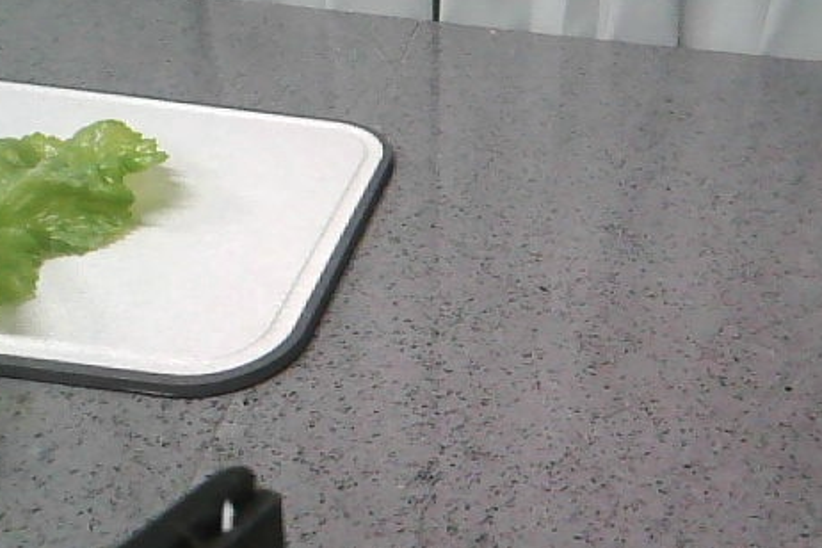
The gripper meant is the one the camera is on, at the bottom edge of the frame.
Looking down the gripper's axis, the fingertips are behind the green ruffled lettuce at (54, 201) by 31.2cm.
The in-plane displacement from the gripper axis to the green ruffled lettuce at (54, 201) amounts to 23.8cm to the left and 4.1cm down.
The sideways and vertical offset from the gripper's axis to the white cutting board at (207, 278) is 16.0cm to the left and 7.1cm down.
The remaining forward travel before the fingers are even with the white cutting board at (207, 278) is 28.8cm.
